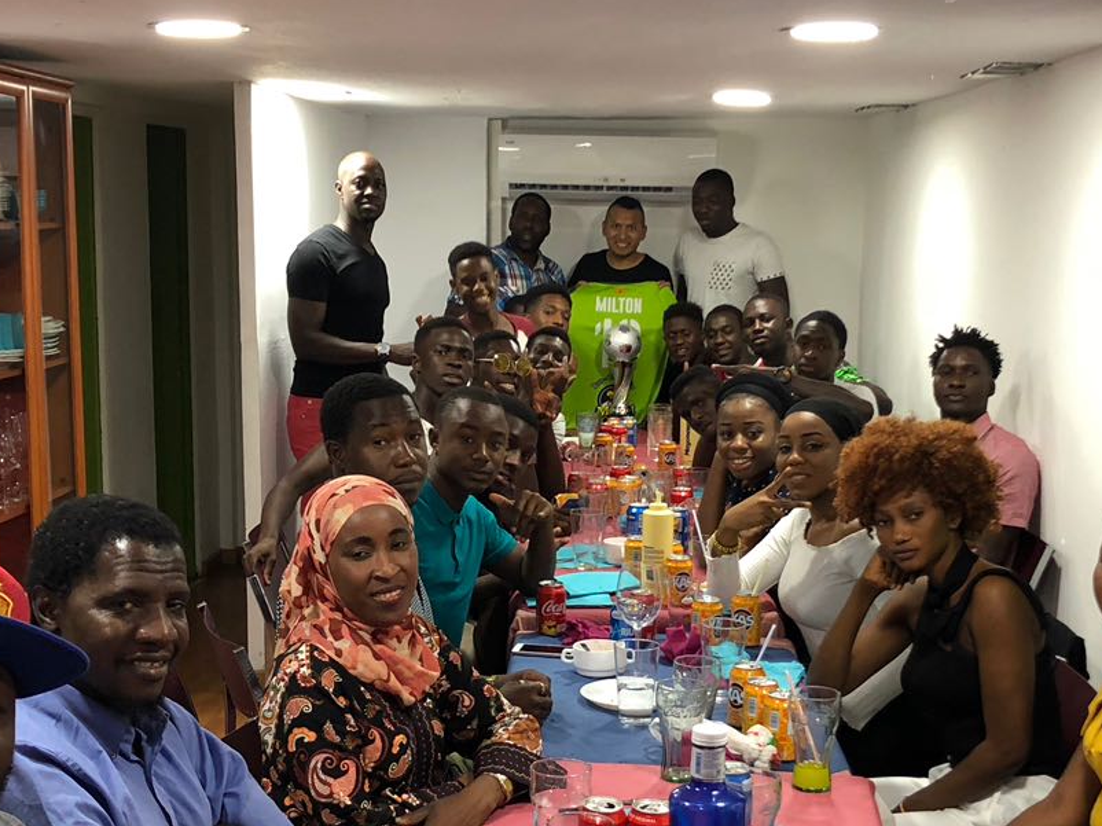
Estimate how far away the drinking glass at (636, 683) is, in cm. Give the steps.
Edges: (641, 638), (634, 718)
True span ≈ 17.5 cm
Apparent span = √((641 − 634)² + (718 − 638)²) = 80 px
Focal length ≈ 1590 px
Depth = focal length × true span ÷ apparent span = 1590 × 17.5 ÷ 80 = 347.8 cm
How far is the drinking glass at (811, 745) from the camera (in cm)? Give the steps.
Edges: (814, 684), (814, 793)
True span ≈ 19.5 cm
Apparent span = 793 − 684 = 109 px
Depth = focal length × true span ÷ apparent span = 1590 × 19.5 ÷ 109 = 284.4 cm
